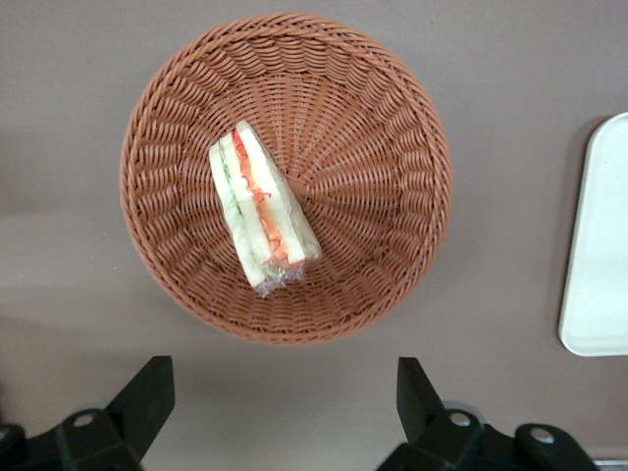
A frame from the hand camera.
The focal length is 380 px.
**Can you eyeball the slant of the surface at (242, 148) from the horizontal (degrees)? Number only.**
43

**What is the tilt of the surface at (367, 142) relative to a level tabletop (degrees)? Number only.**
10

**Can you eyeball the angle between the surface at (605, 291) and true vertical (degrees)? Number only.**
90

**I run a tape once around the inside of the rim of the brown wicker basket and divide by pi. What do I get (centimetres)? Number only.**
27.3

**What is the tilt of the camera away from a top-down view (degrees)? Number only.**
15

